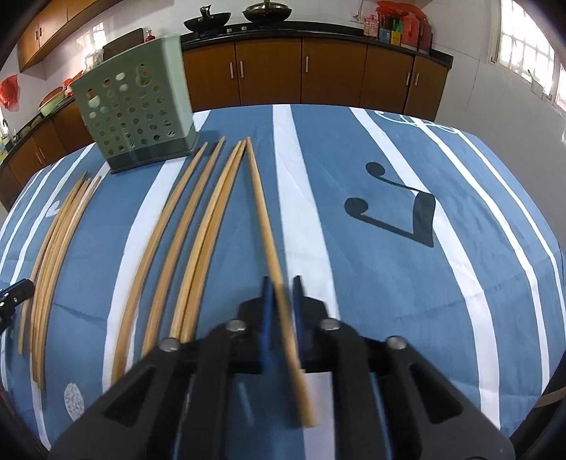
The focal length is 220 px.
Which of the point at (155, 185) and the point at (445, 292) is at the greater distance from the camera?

point at (155, 185)

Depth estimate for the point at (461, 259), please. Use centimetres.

13.7

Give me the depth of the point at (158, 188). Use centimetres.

19.1

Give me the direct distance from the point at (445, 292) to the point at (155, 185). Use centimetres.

27.7

